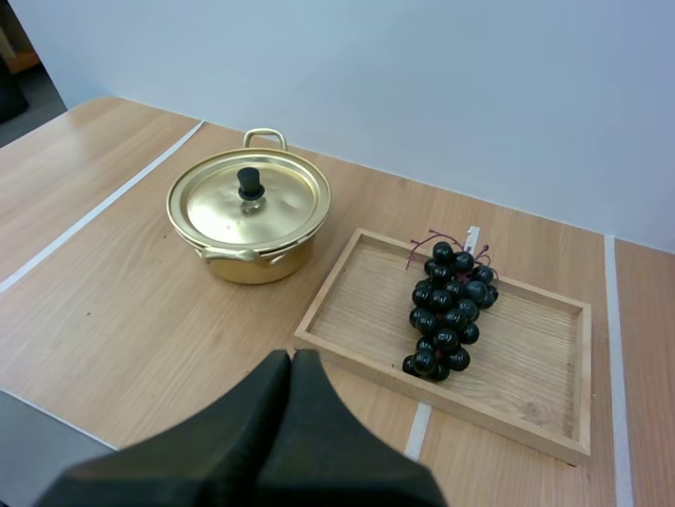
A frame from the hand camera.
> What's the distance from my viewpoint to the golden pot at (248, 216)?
Around 40.7 centimeters.
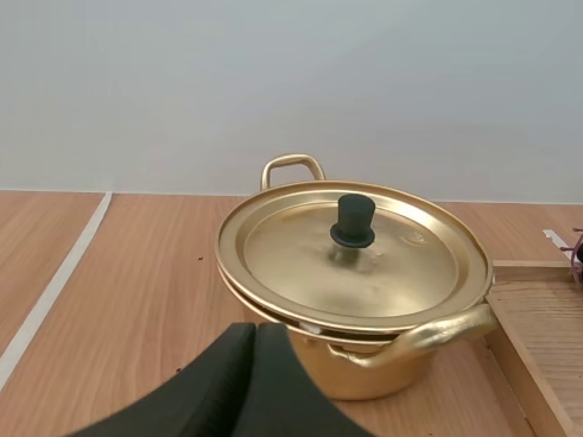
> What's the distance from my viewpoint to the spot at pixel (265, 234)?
Around 30.0 centimeters.
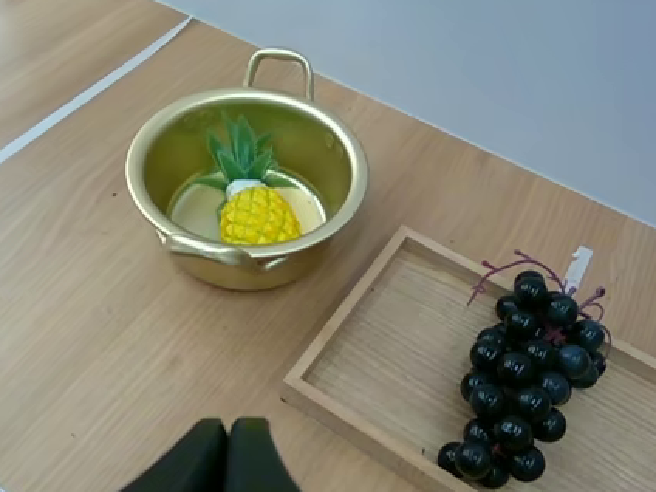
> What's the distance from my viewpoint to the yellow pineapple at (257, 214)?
Around 40.4 centimeters.
